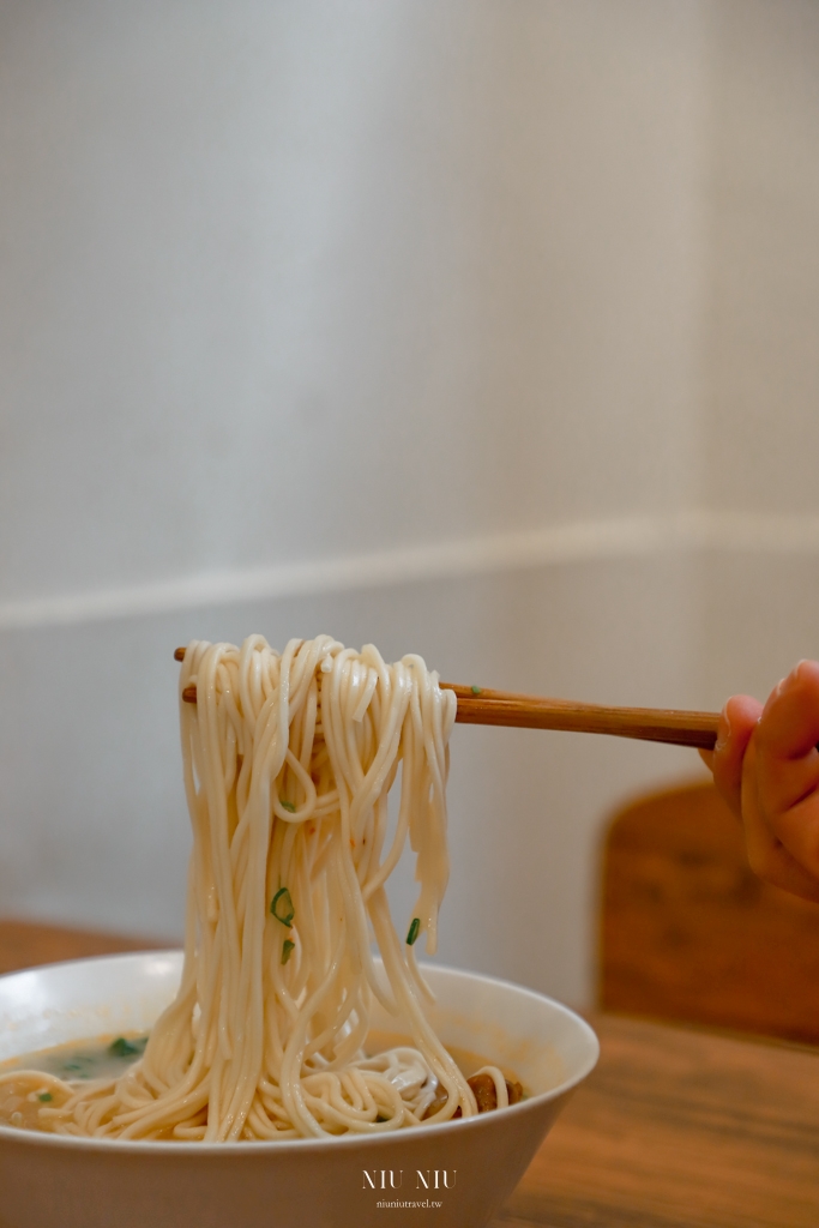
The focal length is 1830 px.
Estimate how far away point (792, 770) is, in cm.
51.8
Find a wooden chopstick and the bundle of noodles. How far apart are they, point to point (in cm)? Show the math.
Wooden chopstick: at (571, 715), depth ≈ 55.0 cm
Bundle of noodles: at (296, 906), depth ≈ 57.4 cm
Gap in the image plane ≈ 10.4 cm
Depth gap = 57.4 − 55.0 = 2.4 cm
Total distance = √(gap in the image plane² + depth gap²) = √(10.4² + 2.4²) = 10.7 cm
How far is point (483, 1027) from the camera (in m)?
0.58
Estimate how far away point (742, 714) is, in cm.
54.4
